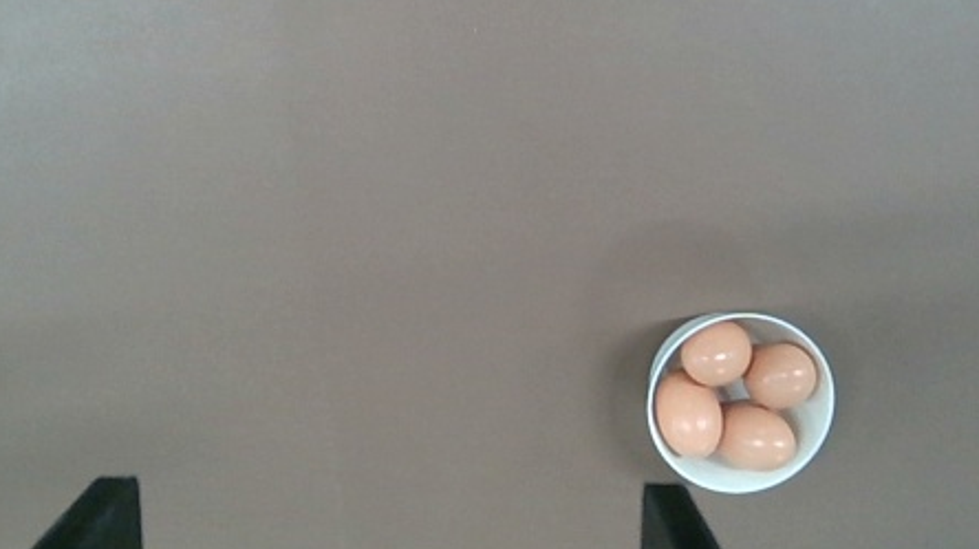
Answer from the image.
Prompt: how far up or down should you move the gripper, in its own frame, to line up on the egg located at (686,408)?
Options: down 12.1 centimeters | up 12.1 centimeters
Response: down 12.1 centimeters

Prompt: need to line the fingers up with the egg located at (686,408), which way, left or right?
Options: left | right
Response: right

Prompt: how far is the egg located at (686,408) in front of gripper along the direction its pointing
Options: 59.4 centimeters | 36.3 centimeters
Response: 36.3 centimeters

